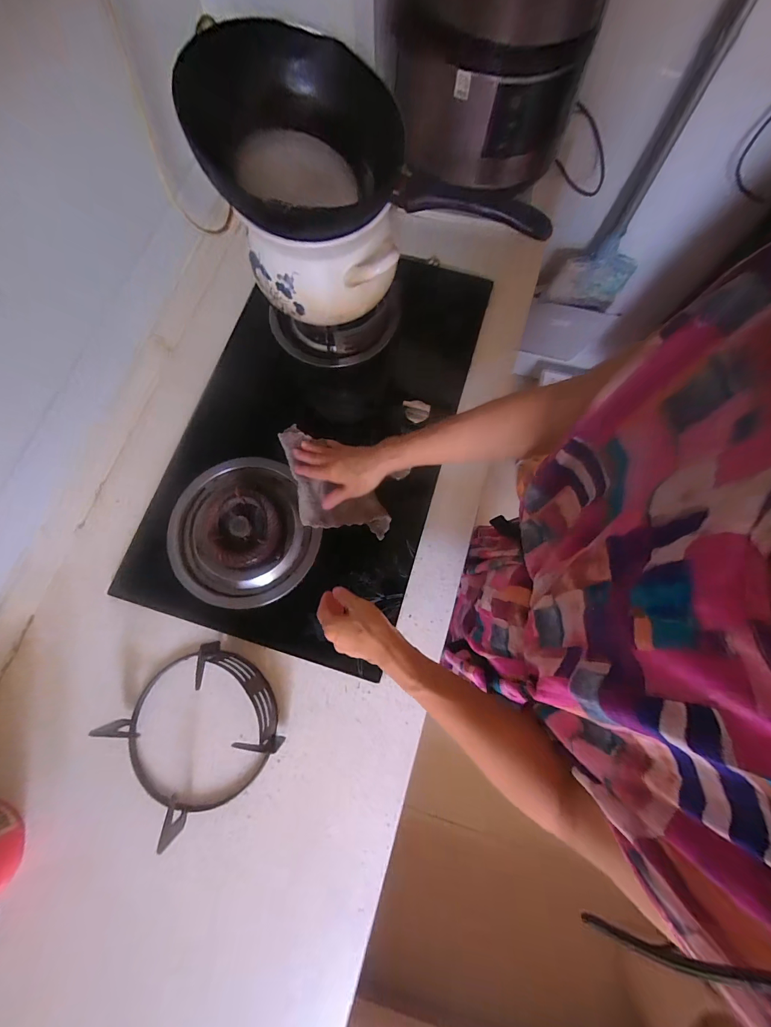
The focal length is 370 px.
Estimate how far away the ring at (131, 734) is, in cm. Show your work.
Edge pixels: (218, 640), (158, 853)
True span: about 28.8 cm
Apparent span = sqrt((218 - 158)^2 + (853 - 640)^2) = 221 px
Depth = focal length * true span / apparent span = 370 * 28.8 / 221 = 48.2 cm
